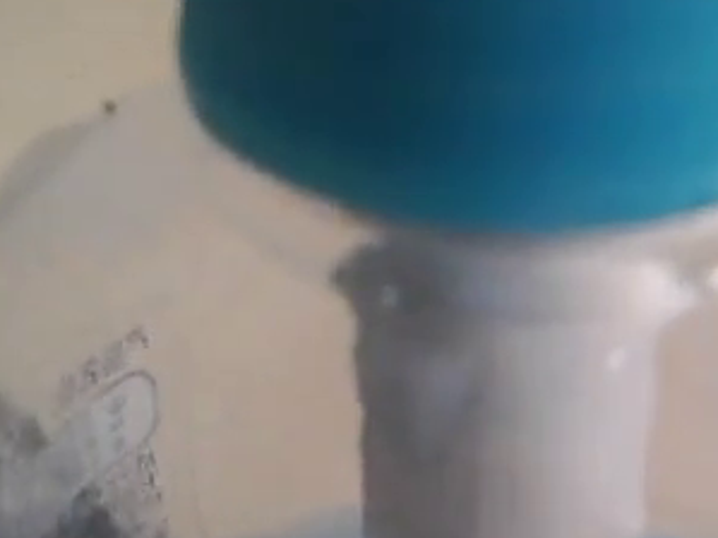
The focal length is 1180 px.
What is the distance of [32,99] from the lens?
1.323 feet

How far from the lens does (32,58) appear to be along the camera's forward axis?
0.42 metres

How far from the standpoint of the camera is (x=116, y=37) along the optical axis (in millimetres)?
441

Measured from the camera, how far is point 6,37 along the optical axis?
16.84 inches

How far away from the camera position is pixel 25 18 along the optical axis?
0.44 meters
